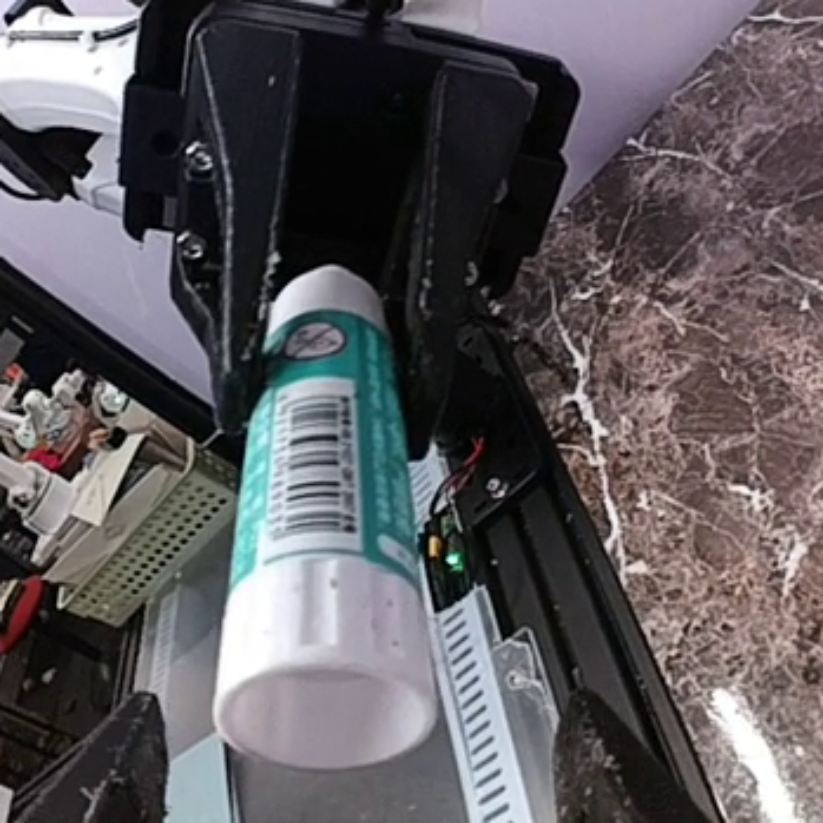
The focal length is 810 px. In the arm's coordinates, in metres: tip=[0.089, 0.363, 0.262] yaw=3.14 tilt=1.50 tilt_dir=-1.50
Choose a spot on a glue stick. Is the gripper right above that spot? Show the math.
Glue stick: at (324, 666)
Spot straight below the gripper: (360, 730)
Error right in the picture ≈ 0.017 m (as if seen from straight overhead; perspective puts the point's pixel left of the landing spot)
Error up in the picture ≈ -0.007 m (as if seen from straight overhead; perspective puts the point's pixel above the landing spot)
Picture right, in the arm's axes = (cos(yaw), sin(yaw)) = (cos(3.14), sin(3.14)) = (-1.000, 0.002)
Picture up, in the arm's axes = (-sin(yaw), cos(yaw)) = (-0.002, -1.000)
Move = error right · picture right + error up · picture up = 0.017 · (-1.000, 0.002) + (-0.007) · (-0.002, -1.000) = (-0.017, 0.007) m
Target = tip + move = (0.089, 0.363) + (-0.017, 0.007) = (0.072, 0.370) m
Distance to move = √((-0.017)² + 0.007²) = 0.018 m
Lined up (within 0.02 m)? 0.018 < 0.02, so yes
